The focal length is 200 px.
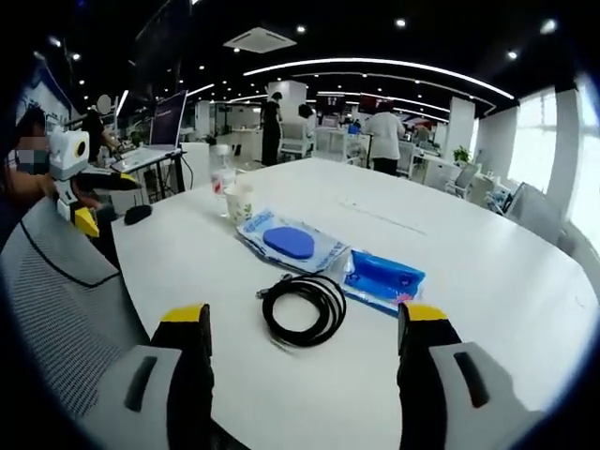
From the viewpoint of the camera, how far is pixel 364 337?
0.22 m

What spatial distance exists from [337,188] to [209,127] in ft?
18.77

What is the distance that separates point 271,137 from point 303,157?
974mm

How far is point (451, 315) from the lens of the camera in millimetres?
234

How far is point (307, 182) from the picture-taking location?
2.536 ft

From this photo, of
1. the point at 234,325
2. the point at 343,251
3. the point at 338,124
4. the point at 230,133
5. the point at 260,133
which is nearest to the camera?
the point at 234,325

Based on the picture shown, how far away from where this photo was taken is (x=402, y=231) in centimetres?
47.9

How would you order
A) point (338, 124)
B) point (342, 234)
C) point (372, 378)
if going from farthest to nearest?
point (338, 124) > point (342, 234) > point (372, 378)

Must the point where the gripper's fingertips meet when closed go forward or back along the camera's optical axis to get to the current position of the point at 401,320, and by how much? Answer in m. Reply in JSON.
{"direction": "back", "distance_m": 0.038}

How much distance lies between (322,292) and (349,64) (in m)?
5.62

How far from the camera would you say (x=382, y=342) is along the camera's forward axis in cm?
21.0

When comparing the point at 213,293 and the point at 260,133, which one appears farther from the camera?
the point at 260,133

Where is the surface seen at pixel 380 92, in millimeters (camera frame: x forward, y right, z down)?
(4624, 2236, -3813)

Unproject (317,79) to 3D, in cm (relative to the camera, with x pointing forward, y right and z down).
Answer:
(482.2, 39.6, -427.2)

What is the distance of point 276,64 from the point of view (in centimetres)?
385.5

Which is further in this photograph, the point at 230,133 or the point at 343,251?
the point at 230,133

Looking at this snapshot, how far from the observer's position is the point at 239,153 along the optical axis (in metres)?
4.79

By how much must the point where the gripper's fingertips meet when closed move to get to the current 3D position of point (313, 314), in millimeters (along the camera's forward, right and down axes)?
(125, 2, 72)

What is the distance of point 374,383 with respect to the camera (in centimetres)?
15.8

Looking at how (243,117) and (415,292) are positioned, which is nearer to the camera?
(415,292)

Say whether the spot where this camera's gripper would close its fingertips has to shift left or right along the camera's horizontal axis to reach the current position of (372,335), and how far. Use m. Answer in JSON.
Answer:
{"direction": "right", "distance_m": 0.080}

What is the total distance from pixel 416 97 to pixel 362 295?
628.2 cm

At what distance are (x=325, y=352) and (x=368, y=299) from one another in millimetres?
110

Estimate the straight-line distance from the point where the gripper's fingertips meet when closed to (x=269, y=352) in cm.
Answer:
13.1

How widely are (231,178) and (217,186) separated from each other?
0.04 metres

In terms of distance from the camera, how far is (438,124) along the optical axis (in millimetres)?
4014

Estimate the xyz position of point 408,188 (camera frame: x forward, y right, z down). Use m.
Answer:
(0.836, 0.491, -0.155)
